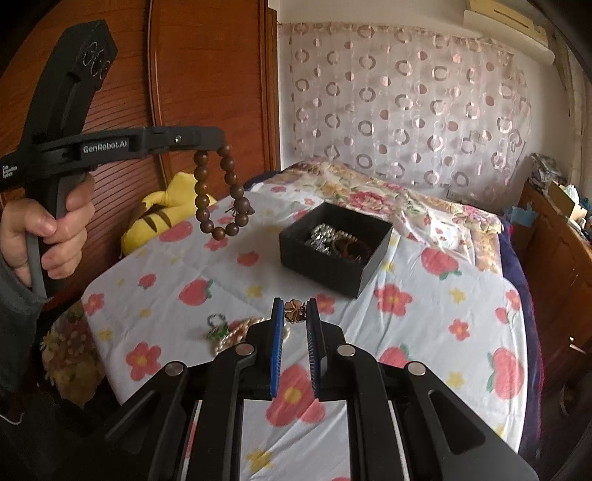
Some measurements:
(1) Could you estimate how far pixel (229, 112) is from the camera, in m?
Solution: 0.963 m
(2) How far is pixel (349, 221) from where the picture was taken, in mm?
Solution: 368 mm
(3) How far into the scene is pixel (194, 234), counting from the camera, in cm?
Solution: 41.4 cm
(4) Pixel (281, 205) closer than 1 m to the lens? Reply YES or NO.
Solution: YES
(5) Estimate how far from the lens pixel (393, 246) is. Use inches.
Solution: 14.7 in
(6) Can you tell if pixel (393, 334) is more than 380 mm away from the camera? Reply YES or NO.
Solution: NO
